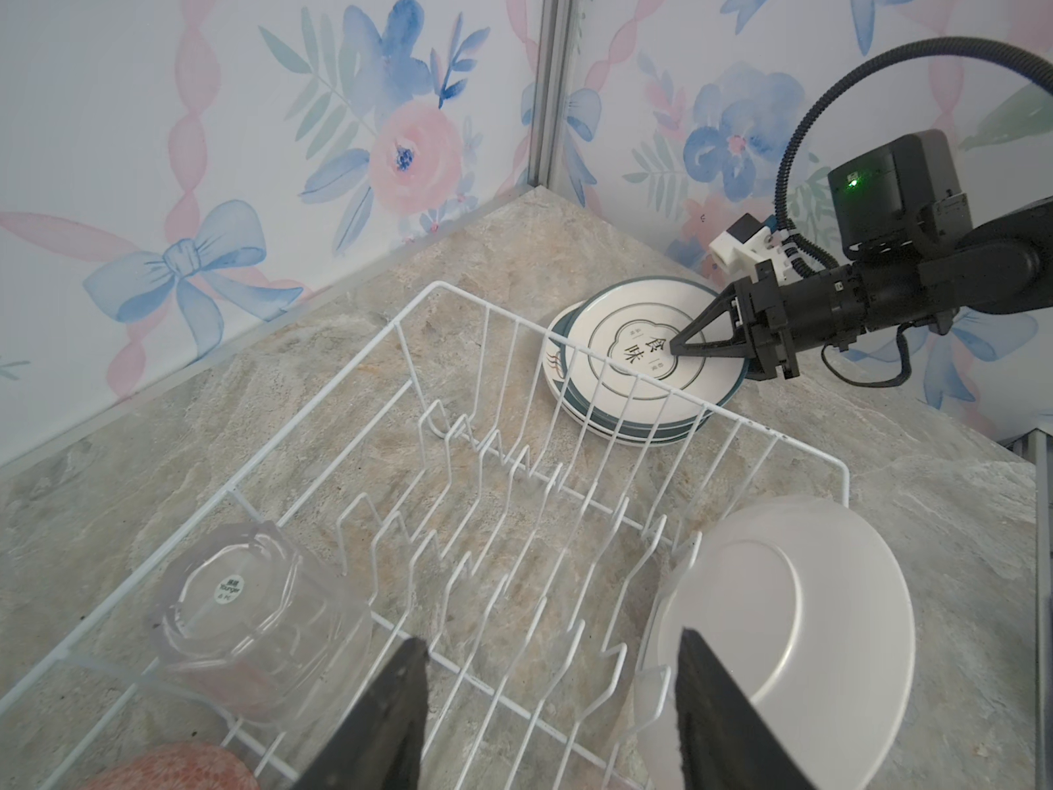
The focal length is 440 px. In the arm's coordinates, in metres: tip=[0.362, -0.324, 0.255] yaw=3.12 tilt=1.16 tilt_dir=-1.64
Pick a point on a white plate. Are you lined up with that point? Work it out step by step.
White plate: pixel (793, 596)
Going straight down, the gripper lands at: (501, 751)
Gap right in the image ≈ 0.138 m
Gap up in the image ≈ 0.050 m
Image right, in the arm's axes = (cos(yaw), sin(yaw)) = (cos(3.12), sin(3.12)) = (-1.000, 0.022)
Image up, in the arm's axes = (-sin(yaw), cos(yaw)) = (-0.022, -1.000)
Move = gap right × image right + gap up × image up = 0.138 × (-1.000, 0.022) + 0.050 × (-0.022, -1.000) = (-0.139, -0.047) m
Target = tip + move = (0.362, -0.324) + (-0.139, -0.047) = (0.223, -0.371) m
Length of the move = √((-0.139)² + (-0.047)²) = 0.147 m
Lined up (within 0.02 m)? 0.147 ≥ 0.02, so no
